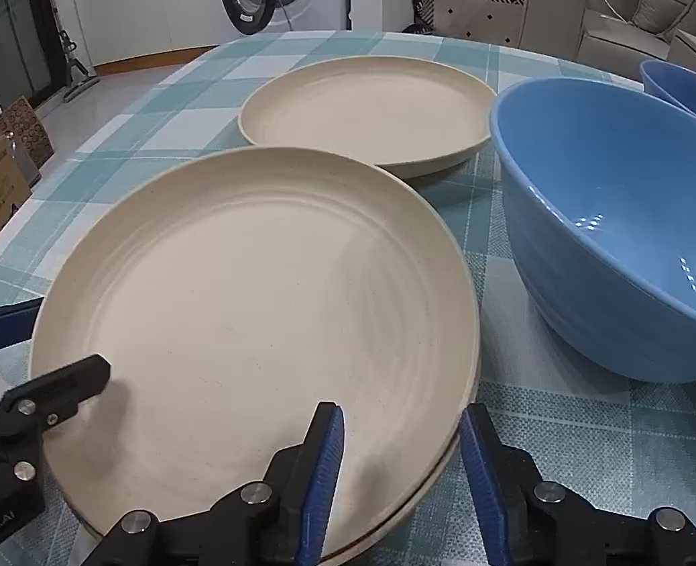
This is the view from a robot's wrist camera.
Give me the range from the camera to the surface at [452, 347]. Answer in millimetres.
142 millimetres

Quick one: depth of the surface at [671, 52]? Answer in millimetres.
666 millimetres

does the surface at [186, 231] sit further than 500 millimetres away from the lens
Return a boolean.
false

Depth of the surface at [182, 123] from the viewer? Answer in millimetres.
346 millimetres

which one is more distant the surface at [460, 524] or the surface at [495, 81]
the surface at [495, 81]

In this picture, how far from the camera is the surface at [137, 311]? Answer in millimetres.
185 millimetres

